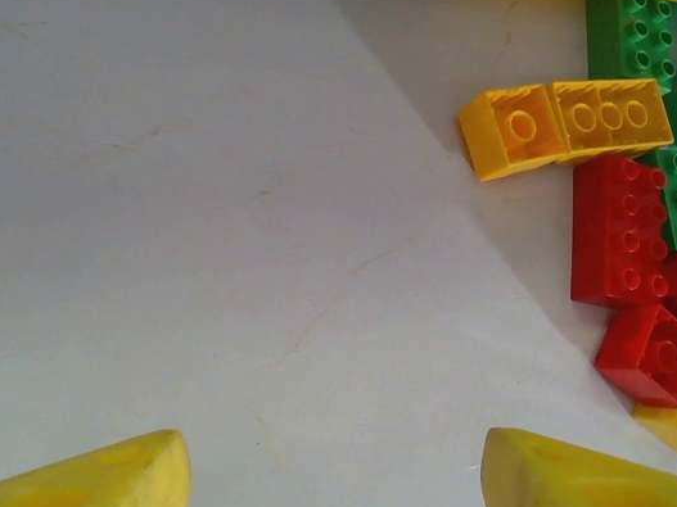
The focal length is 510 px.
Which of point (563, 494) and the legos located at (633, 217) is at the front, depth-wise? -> Looks like point (563, 494).
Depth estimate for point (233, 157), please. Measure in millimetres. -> I'd say 181 mm.
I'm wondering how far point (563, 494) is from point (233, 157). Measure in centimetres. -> They're about 14.9 cm apart.
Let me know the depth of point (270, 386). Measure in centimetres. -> Maybe 17.0 cm.
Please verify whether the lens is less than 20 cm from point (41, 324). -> Yes.
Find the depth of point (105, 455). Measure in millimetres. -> About 79 mm.
